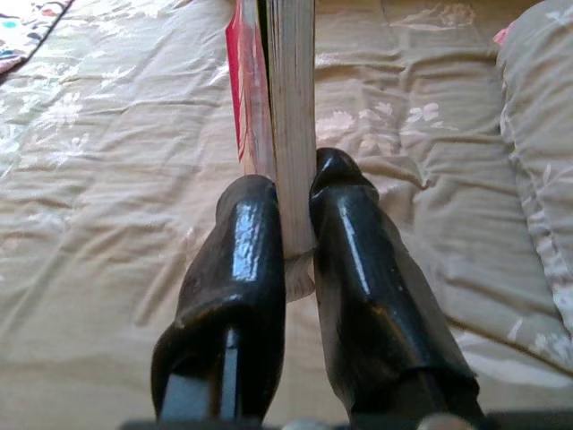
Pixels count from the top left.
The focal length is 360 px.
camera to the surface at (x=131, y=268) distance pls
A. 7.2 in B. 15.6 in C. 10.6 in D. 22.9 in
B.
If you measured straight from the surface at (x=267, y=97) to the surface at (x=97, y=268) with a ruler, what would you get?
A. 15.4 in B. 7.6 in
A.
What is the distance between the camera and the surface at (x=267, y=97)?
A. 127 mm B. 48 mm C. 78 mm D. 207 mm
C.
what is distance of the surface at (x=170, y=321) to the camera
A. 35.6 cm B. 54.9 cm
A.
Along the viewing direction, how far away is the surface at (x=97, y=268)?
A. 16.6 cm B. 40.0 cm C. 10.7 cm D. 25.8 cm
B.
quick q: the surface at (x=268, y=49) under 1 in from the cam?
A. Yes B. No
B.
